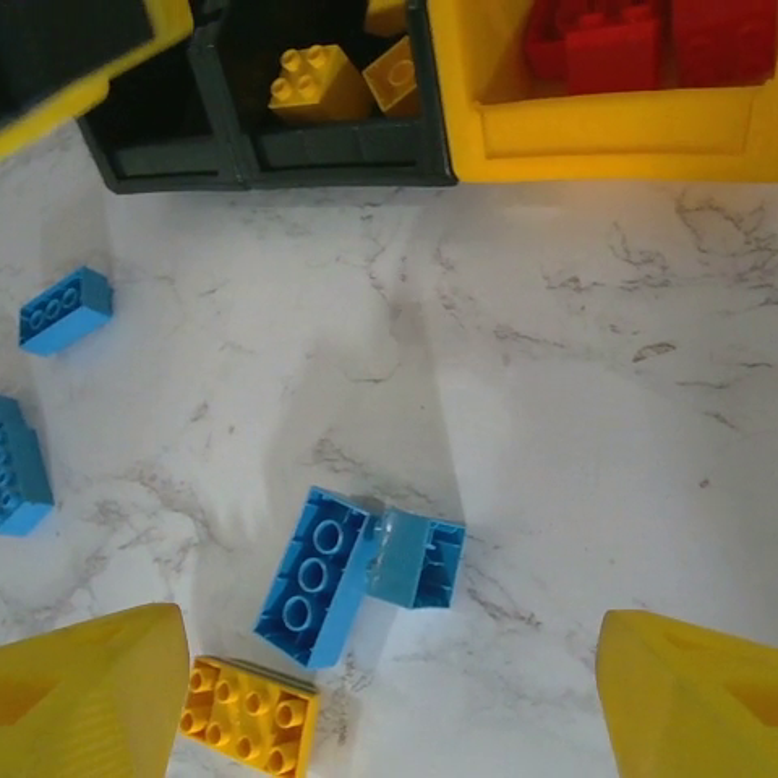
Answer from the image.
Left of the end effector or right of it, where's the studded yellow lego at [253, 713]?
Left.
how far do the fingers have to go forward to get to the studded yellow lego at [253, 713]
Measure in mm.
Roughly 101mm ahead of the tips.
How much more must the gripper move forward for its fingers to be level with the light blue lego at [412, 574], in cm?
Estimated 10.4cm.
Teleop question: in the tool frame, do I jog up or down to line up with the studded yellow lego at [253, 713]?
Move down.
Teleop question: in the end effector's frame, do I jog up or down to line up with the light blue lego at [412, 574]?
It's down in the gripper's frame.
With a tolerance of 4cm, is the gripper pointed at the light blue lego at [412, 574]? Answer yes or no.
no
